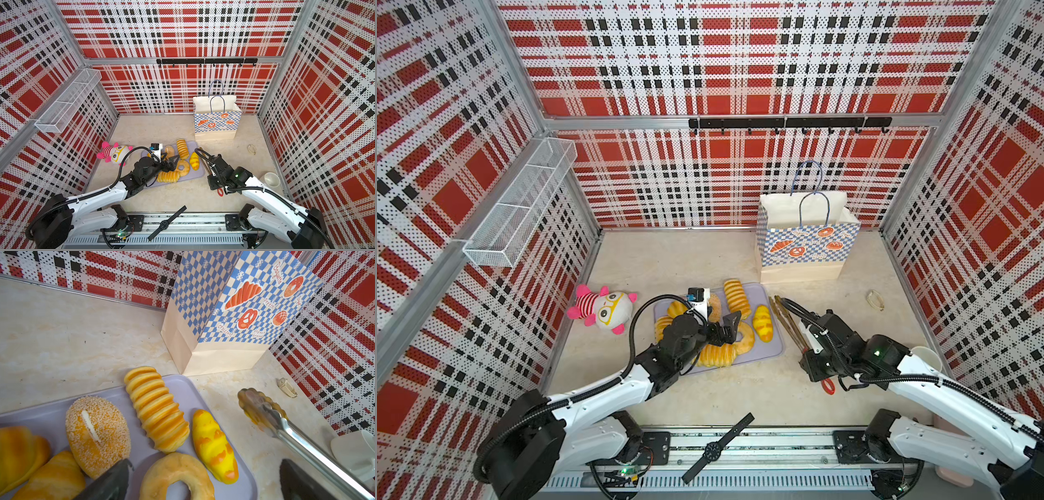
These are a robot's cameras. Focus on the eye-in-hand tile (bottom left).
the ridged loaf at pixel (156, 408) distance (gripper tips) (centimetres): 17
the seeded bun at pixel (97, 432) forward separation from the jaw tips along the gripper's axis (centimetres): 8
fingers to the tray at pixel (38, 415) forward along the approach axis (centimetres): 11
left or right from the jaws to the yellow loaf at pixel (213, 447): right
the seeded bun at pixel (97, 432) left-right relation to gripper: left
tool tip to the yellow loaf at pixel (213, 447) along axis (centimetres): 12
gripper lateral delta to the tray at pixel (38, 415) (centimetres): left by 22
